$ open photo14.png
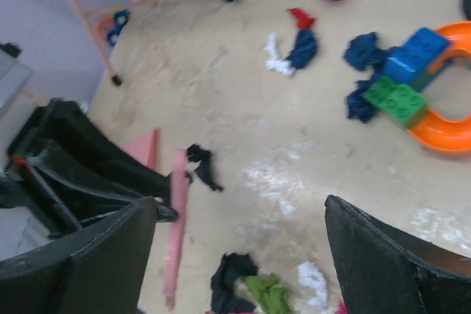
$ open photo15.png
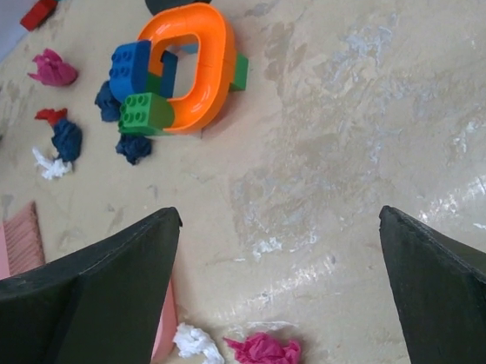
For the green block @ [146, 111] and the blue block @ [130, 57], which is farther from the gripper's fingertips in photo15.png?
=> The blue block.
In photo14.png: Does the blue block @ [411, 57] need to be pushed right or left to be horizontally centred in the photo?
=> Left.
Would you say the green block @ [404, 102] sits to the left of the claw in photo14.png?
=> No.
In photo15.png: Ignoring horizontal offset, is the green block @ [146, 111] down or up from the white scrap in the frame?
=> Up.
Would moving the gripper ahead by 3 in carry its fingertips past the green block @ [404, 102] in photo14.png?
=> No.
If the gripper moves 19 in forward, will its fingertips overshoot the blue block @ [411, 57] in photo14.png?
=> Yes.
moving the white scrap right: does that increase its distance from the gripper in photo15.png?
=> No.
